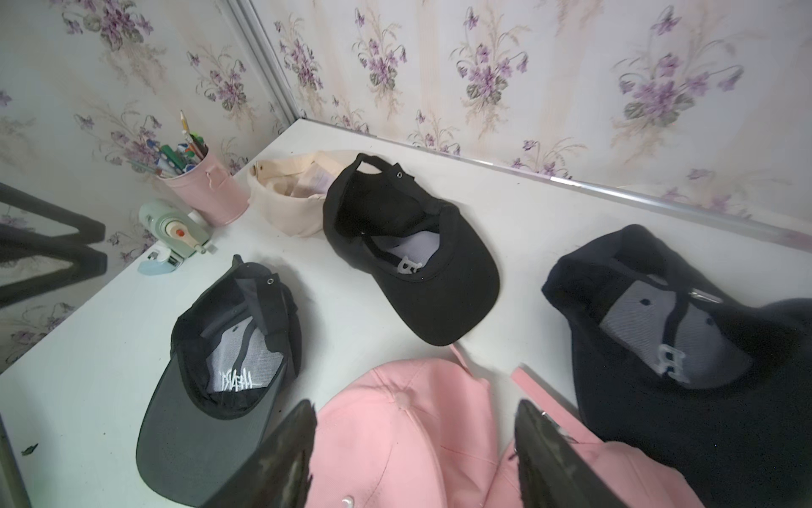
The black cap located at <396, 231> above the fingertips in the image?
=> Yes.
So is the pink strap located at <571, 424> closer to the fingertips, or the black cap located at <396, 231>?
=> The pink strap.
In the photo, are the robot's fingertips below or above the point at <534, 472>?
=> Above.
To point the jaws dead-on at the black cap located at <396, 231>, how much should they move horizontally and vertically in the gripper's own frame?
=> 2.3 cm to the left, then 8.3 cm down.
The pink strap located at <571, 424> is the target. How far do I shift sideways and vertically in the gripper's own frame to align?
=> 15.9 cm to the right, then 18.0 cm down.
